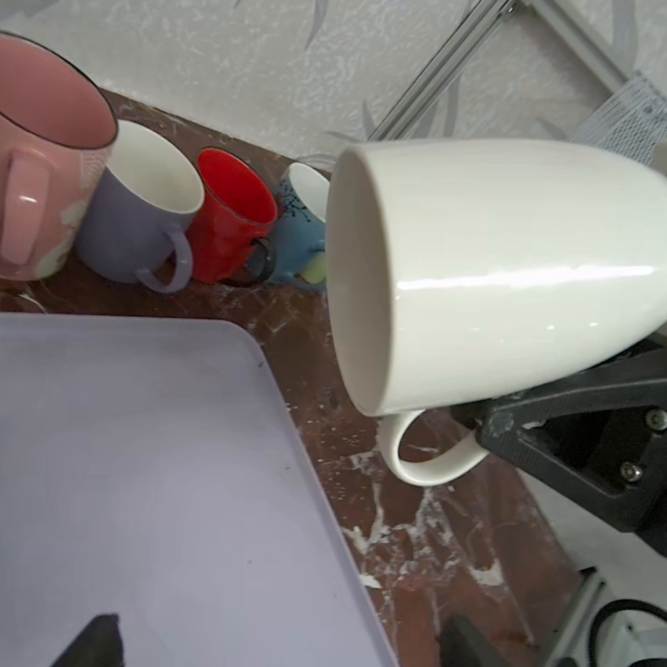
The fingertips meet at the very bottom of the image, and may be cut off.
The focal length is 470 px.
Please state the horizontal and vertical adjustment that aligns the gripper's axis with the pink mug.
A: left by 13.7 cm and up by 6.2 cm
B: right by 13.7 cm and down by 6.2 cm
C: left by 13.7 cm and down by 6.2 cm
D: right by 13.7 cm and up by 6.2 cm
A: left by 13.7 cm and up by 6.2 cm
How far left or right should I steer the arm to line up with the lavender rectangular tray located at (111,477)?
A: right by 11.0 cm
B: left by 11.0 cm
B: left by 11.0 cm
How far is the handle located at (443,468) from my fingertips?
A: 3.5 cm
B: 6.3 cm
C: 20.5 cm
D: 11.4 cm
D: 11.4 cm
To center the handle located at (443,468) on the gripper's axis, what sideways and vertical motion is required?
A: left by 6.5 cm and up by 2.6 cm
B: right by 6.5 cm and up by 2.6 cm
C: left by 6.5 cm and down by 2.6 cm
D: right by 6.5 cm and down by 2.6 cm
D: right by 6.5 cm and down by 2.6 cm
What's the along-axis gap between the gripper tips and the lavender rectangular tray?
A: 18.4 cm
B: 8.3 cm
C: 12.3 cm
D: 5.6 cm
A: 18.4 cm
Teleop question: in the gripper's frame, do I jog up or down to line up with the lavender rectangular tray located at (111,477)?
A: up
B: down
B: down
